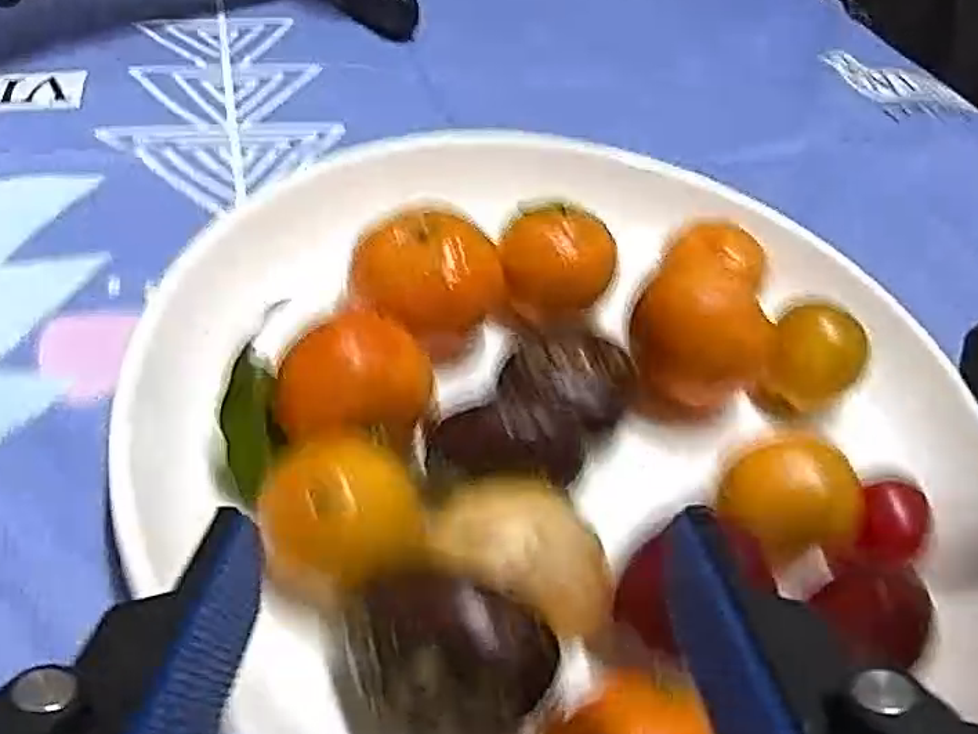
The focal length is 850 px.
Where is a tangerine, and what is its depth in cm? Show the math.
Location: (354, 369)
Edges: (276, 373), (432, 379)
Size in the image = √((432 − 276)² + (379 − 373)²) = 156 px
Physical size ≈ 3.8 cm
Distance from the camera = focal length × physical size / size in the image = 850 × 3.8 / 156 = 20.7 cm
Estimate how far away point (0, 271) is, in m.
0.261
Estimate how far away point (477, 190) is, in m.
0.296
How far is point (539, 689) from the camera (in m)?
0.154
